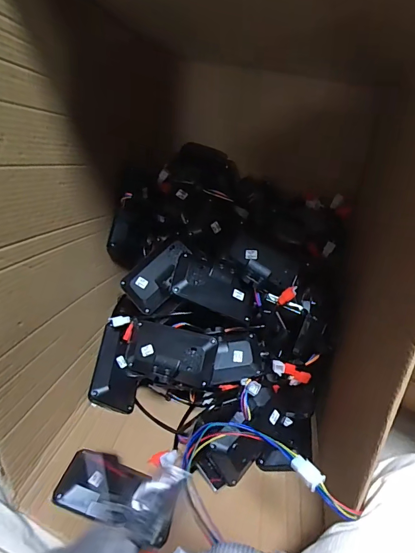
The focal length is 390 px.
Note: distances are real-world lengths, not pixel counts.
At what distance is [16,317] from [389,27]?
2.337ft

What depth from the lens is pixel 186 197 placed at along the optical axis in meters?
0.743

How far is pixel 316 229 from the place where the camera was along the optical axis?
75.3 cm

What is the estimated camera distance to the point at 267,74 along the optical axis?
727mm

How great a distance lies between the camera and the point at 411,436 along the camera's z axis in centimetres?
82.0

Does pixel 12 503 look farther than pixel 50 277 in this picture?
No

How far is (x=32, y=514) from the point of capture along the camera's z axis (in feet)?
1.563

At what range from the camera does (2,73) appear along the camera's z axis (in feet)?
1.271

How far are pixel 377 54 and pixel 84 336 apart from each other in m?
0.694

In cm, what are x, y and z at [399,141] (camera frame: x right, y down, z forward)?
(34.1, -24.1, 67.7)

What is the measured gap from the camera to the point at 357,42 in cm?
65.7

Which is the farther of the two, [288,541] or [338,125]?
[338,125]

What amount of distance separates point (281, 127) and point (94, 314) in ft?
1.670

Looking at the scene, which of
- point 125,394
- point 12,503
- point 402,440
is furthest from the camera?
point 402,440

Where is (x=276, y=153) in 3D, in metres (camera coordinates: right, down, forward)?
(0.140, -0.250, 0.784)

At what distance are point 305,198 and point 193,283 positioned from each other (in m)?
0.296

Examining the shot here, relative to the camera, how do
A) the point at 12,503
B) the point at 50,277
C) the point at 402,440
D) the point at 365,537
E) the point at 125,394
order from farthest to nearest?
1. the point at 402,440
2. the point at 125,394
3. the point at 50,277
4. the point at 12,503
5. the point at 365,537

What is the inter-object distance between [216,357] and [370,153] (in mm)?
472

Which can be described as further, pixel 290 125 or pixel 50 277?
pixel 290 125

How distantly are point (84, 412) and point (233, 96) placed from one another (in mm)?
635

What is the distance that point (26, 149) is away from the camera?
445 millimetres

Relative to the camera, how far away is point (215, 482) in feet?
1.965

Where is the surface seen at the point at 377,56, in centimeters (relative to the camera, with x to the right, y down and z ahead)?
(29.1, -37.6, 65.2)
